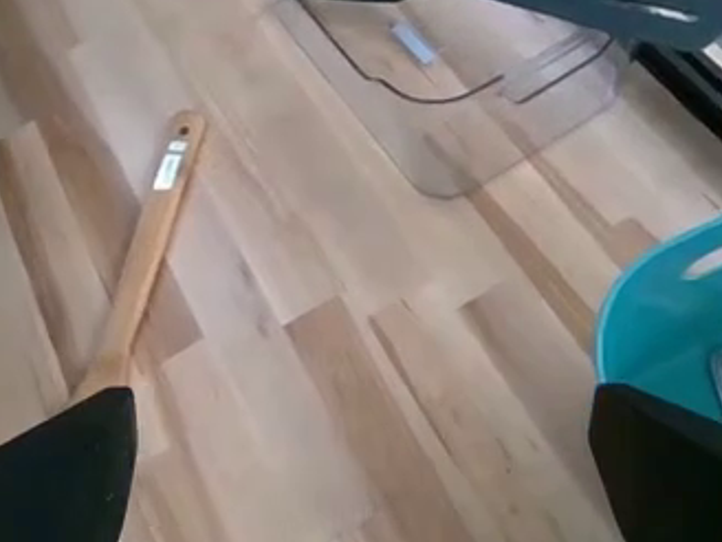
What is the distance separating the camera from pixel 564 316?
400 millimetres

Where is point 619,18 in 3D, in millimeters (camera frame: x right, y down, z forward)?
(117, -115, 337)

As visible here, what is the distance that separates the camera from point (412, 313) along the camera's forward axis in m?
0.413

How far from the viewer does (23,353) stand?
17.14 inches

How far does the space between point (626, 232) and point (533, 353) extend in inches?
3.55

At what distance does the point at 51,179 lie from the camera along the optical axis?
1.620ft

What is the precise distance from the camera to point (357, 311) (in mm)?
418

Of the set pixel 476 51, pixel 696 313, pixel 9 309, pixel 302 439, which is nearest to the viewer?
pixel 696 313

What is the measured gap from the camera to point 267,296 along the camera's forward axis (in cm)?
43.0

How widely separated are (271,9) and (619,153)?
0.890 feet

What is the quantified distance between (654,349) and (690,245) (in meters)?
0.092

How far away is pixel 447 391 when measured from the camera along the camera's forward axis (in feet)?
1.282

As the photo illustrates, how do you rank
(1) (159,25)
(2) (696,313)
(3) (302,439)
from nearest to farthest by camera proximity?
1. (2) (696,313)
2. (3) (302,439)
3. (1) (159,25)

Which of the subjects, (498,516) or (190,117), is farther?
(190,117)

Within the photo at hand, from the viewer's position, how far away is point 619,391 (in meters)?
0.106

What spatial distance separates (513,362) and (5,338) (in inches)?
12.41

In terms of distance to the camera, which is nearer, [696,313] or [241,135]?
[696,313]

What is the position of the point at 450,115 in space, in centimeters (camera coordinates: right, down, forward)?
(5.7, -10.0, 46.9)

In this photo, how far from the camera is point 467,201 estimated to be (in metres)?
0.440

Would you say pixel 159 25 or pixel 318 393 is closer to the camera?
pixel 318 393

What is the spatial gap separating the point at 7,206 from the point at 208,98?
0.162 m

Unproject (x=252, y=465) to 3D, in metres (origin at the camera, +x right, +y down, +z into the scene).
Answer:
(-0.060, 0.107, 0.386)

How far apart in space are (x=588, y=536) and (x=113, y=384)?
10.69 inches
